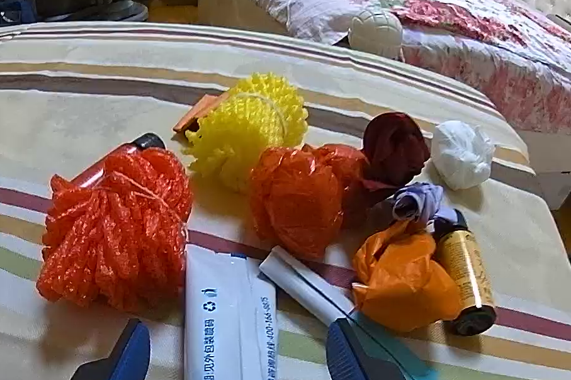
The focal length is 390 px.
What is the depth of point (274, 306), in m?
0.16
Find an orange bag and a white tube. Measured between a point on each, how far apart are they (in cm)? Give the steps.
Orange bag: pixel (401, 279), depth ≈ 13.6 cm
White tube: pixel (227, 352), depth ≈ 12.7 cm
Gap across the image ≈ 6.9 cm
Depth gap = 13.6 - 12.7 = 0.9 cm
Straight-line distance = √(gap across the image² + depth gap²) = √(6.9² + 0.9²) = 7.0 cm
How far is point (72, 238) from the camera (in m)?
0.14
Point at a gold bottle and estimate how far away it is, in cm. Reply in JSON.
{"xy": [468, 279], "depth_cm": 16.2}
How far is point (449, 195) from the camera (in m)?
0.24
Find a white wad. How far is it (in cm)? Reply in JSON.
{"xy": [463, 153], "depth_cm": 22.2}
